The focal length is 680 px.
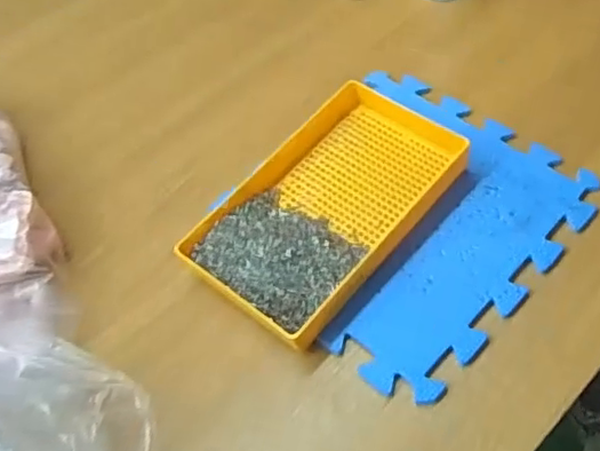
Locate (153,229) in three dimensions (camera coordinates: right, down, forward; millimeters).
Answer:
(-139, 4, 690)

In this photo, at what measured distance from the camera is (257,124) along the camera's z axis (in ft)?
2.45

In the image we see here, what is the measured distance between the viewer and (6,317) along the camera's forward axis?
2.031ft

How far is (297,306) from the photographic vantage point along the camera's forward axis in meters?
0.57

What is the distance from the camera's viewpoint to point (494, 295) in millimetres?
561

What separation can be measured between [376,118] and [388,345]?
24.3cm

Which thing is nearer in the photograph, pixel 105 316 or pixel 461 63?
pixel 105 316

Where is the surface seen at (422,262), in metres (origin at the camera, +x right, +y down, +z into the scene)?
(0.109, 0.033, 0.592)

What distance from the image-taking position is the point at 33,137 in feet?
2.50

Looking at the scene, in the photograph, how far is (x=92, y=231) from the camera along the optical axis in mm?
692

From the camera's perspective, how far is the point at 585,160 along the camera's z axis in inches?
25.06

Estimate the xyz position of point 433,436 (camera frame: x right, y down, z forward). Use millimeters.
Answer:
(103, 161, 508)

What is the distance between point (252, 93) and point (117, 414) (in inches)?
15.11

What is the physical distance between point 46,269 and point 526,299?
417mm

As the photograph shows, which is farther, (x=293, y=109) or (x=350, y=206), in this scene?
(x=293, y=109)

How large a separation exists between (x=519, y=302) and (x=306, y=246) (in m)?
0.19

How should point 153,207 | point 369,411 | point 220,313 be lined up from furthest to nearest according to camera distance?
point 153,207, point 220,313, point 369,411

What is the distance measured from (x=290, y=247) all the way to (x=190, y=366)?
129 millimetres

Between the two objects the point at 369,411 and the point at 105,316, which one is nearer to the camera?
the point at 369,411

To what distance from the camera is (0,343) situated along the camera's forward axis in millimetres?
600

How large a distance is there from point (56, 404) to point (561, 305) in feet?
1.31

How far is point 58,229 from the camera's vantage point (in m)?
0.69

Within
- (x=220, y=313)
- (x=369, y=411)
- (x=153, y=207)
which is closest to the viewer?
(x=369, y=411)
